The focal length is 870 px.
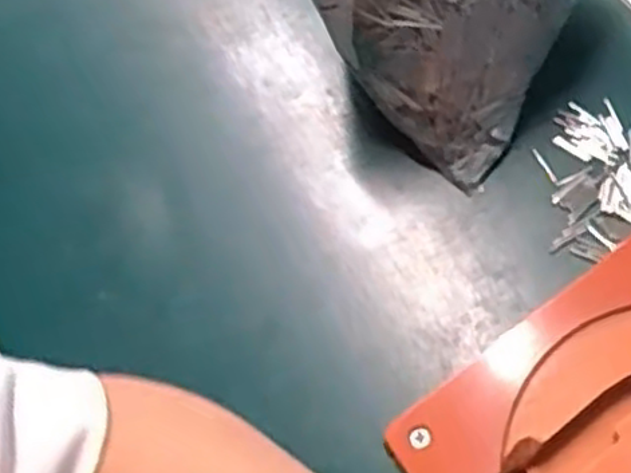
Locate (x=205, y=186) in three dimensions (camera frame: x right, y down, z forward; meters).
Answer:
(-0.050, -0.025, 0.456)

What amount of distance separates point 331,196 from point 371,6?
95mm

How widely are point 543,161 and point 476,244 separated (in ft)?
0.18

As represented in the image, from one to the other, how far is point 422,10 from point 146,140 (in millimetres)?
166

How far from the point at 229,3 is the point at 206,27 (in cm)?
2.2

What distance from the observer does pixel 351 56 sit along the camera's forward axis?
420 mm

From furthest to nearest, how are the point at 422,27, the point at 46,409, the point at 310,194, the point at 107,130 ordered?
the point at 107,130, the point at 310,194, the point at 422,27, the point at 46,409

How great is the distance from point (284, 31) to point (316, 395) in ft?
0.66

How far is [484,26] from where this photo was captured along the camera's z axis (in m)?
0.39

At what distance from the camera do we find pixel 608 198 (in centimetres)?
40.3

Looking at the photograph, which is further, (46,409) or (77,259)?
(77,259)

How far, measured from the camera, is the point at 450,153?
0.42 m

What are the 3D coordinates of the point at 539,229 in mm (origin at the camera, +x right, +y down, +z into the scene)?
(103, -2, 402)

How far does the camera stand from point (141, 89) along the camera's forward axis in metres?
0.50

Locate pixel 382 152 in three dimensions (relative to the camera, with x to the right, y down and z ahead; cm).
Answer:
(3.4, -4.2, 44.5)

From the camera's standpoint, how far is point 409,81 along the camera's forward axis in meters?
0.41

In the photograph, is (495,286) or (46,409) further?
(495,286)

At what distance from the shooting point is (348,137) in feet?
1.47

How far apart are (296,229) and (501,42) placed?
13.0 centimetres

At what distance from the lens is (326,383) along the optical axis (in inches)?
15.71

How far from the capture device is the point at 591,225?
0.40m

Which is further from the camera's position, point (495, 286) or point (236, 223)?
point (236, 223)

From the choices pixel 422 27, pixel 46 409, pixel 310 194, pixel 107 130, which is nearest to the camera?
pixel 46 409
